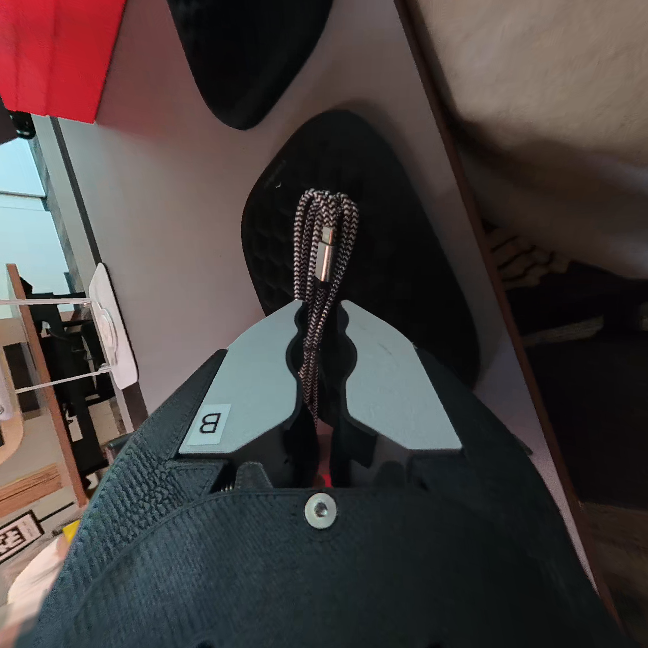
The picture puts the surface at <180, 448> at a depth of 64 millimeters.
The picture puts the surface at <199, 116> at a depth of 237 millimeters.
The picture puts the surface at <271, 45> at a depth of 157 millimeters.
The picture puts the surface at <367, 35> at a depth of 138 millimeters.
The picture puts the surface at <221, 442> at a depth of 65 millimeters.
